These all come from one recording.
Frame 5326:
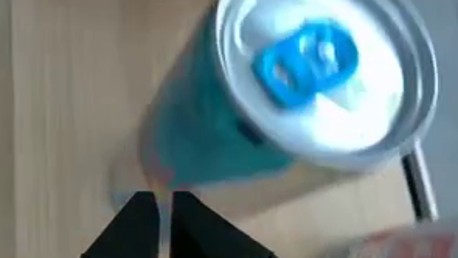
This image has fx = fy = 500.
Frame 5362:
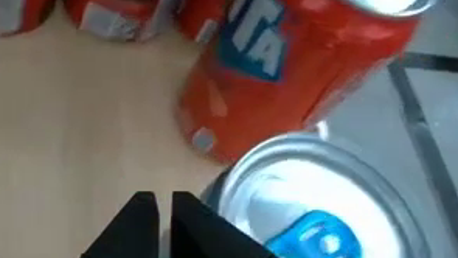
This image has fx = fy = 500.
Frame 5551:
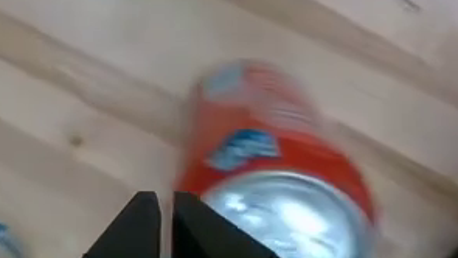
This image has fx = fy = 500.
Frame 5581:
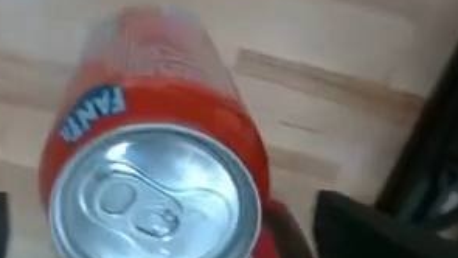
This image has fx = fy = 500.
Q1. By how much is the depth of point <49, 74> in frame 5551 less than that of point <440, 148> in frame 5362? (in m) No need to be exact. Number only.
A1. 1.48

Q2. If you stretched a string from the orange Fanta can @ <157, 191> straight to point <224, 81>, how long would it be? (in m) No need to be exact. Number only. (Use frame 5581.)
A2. 0.04

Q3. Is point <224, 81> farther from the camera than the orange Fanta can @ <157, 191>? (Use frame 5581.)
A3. yes

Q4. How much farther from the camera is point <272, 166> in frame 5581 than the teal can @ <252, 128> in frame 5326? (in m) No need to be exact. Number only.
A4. 0.16

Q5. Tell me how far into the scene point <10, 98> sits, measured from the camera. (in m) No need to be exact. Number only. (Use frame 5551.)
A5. 0.26

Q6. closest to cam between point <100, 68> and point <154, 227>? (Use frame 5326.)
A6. point <154, 227>

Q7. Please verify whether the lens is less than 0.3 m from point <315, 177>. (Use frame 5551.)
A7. yes

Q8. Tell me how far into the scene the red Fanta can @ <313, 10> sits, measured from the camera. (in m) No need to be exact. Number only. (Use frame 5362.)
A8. 0.18

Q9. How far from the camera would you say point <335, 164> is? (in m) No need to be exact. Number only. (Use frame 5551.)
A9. 0.15

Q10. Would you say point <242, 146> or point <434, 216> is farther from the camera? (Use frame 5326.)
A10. point <434, 216>

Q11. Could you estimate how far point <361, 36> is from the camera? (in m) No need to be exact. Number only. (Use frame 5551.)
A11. 0.25

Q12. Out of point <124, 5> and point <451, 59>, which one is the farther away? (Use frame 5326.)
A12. point <451, 59>

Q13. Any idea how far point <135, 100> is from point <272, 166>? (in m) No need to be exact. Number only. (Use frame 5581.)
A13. 0.15

